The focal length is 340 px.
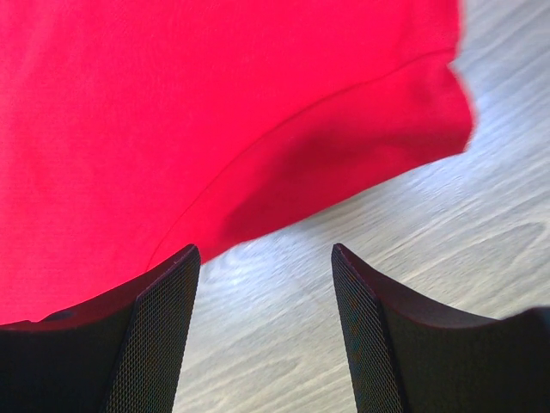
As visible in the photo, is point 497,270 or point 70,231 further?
point 70,231

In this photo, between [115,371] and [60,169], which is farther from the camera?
[60,169]

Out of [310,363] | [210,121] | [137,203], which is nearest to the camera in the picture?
[210,121]

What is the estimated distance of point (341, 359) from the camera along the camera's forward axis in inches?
8.02

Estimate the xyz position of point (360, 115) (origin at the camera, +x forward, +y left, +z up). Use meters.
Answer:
(0.153, -0.038, 0.042)

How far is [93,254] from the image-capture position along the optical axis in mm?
201

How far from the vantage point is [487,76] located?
0.470 ft

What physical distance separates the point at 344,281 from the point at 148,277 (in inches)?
2.79

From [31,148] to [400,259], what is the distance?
208 millimetres

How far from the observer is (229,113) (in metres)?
0.162

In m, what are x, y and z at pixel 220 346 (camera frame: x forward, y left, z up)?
(0.213, 0.036, -0.087)

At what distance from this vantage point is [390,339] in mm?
76

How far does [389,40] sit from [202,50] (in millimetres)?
83

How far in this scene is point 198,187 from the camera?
0.177 metres

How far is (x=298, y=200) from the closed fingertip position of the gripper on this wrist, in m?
0.038

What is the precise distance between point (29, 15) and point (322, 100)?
145 millimetres

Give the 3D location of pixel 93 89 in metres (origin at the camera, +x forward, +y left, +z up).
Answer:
(0.166, 0.092, 0.059)

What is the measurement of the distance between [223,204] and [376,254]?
0.278 feet

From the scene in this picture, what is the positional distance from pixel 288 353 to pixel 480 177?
14.6 cm

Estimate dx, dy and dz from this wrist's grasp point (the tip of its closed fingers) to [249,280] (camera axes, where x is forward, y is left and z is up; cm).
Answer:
(4.5, 1.0, -2.1)

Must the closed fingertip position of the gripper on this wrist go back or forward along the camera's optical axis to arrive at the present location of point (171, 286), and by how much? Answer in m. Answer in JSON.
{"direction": "back", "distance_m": 0.037}

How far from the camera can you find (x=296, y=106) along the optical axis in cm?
15.6

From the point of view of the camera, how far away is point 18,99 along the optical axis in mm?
173

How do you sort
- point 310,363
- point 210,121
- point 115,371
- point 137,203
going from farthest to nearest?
point 310,363
point 137,203
point 210,121
point 115,371

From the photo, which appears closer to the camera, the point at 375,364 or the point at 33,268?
the point at 375,364

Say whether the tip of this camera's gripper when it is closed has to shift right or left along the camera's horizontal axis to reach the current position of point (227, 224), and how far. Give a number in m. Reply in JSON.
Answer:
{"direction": "left", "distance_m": 0.021}

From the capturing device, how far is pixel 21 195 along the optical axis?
0.193 m
